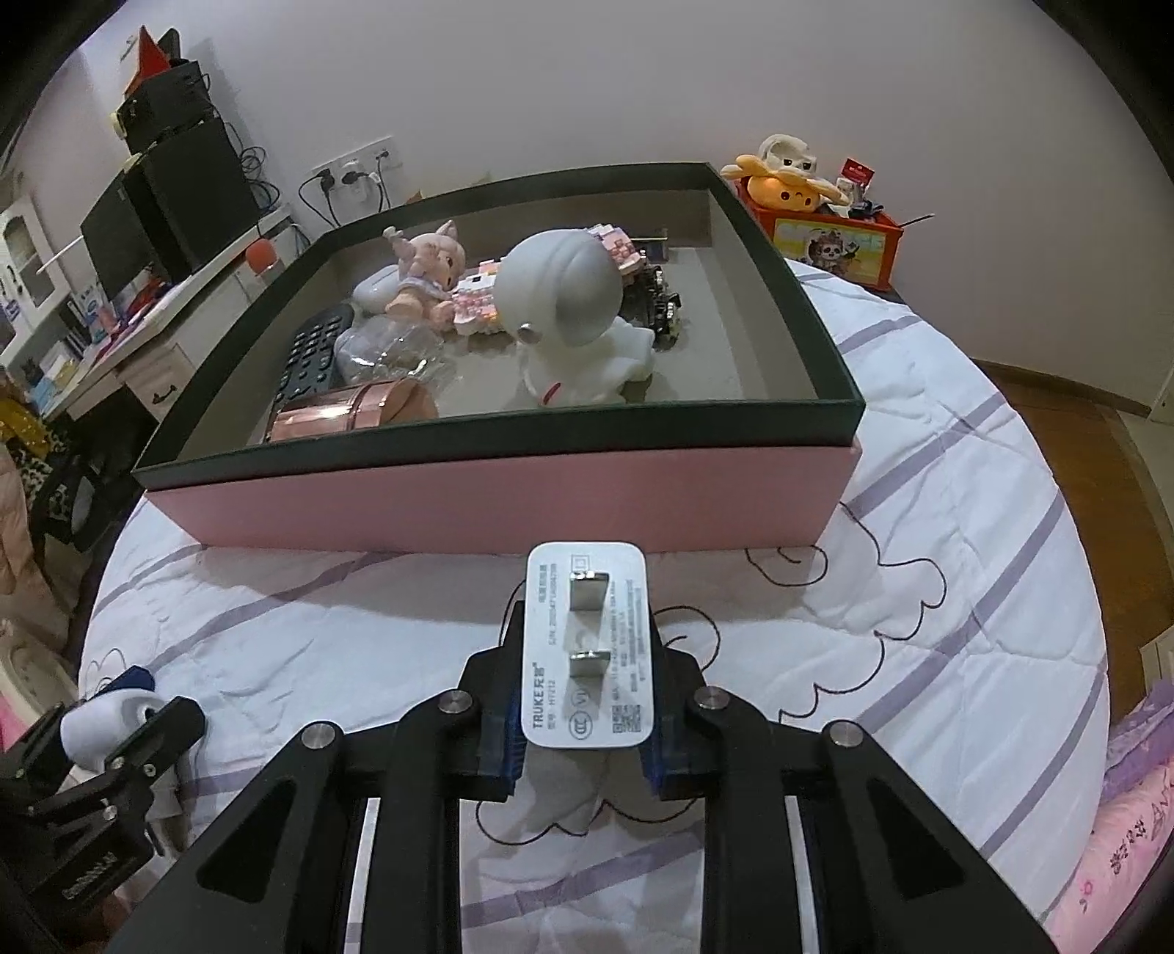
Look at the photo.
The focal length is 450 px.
the white rectangular charger block at pixel (585, 657) distance to camera ... 73 mm
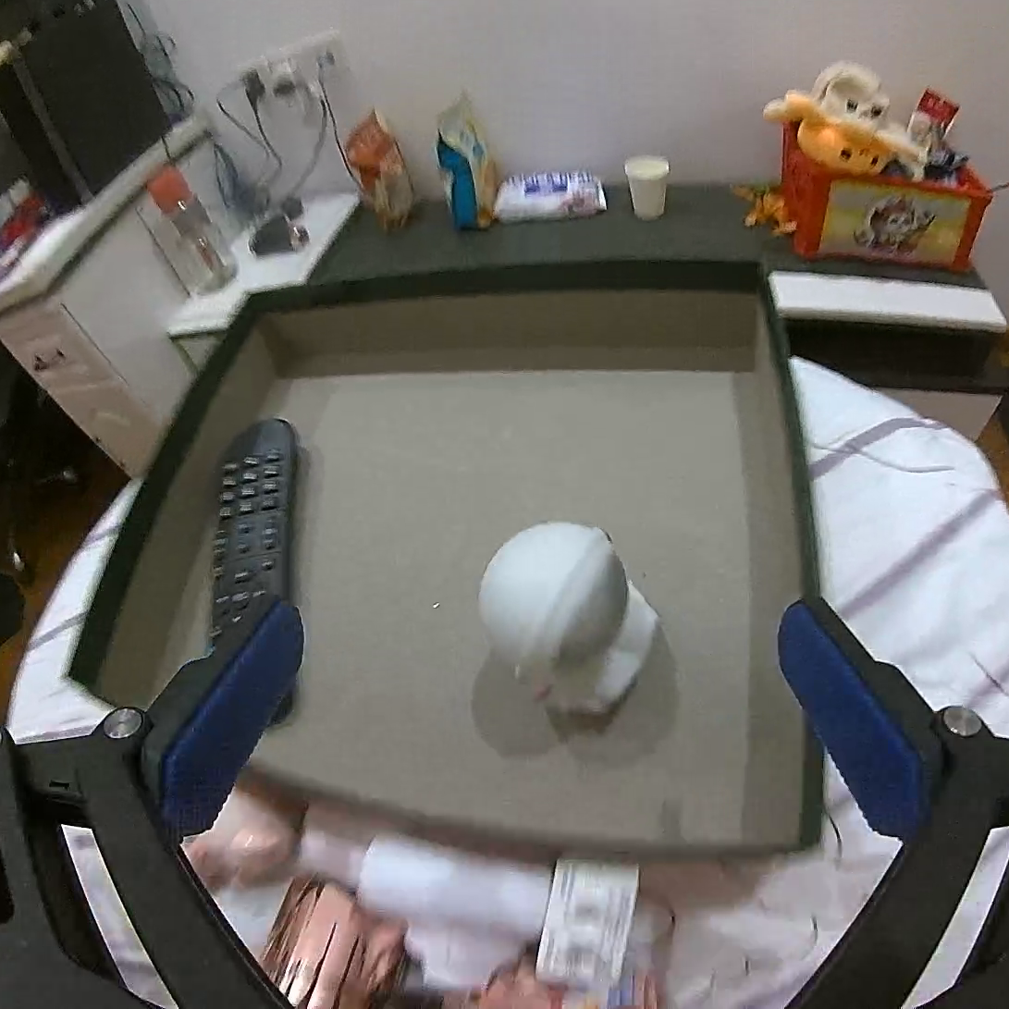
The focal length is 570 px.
the black remote at pixel (262, 460) distance to camera ... 264 mm
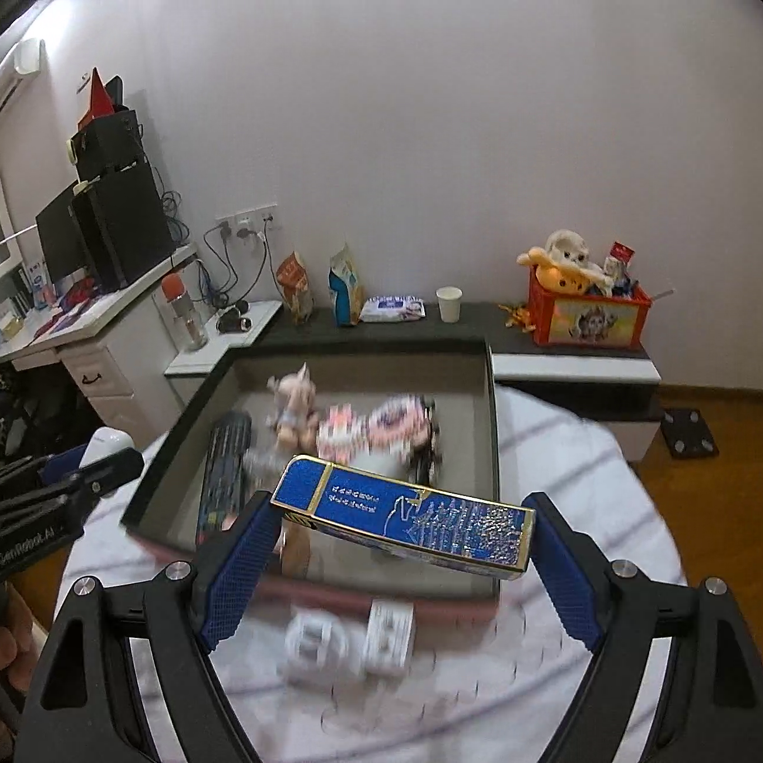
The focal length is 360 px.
the orange toy box at pixel (566, 318) distance to camera ... 868 mm
